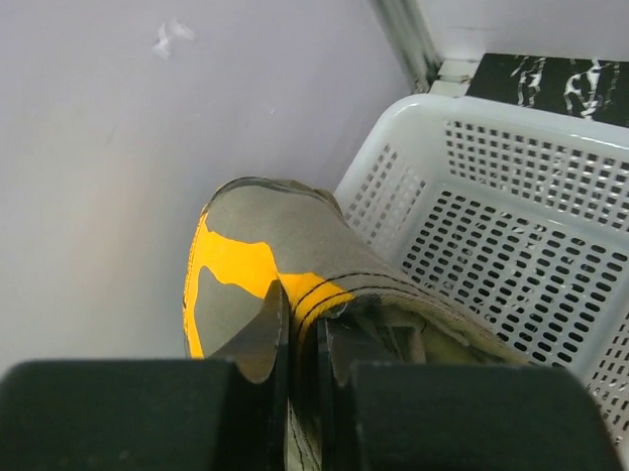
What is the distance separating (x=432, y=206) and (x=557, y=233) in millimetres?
118

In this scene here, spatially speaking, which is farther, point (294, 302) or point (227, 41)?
point (227, 41)

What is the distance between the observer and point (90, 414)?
31 millimetres

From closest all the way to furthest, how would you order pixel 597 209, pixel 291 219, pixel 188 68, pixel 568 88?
pixel 291 219
pixel 188 68
pixel 597 209
pixel 568 88

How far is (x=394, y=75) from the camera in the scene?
0.48 meters

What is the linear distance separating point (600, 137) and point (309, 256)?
0.26 m

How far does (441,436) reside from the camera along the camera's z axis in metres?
0.04

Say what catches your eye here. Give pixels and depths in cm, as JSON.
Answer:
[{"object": "white basket", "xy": [515, 247], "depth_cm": 36.5}]

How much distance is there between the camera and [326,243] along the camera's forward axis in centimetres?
14.3

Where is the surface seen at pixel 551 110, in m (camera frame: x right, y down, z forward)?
(0.238, -0.126, 0.392)

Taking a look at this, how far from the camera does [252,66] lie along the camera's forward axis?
322 millimetres

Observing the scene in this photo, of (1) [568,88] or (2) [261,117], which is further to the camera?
(1) [568,88]

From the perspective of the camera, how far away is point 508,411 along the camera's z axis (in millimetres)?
31

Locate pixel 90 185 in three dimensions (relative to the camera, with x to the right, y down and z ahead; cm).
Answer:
(-14.8, -3.3, 25.8)

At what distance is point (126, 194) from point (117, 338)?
0.12 meters

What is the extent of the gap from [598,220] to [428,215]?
0.485 ft

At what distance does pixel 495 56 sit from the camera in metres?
0.44

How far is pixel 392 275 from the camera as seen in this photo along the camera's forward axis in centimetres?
12.3
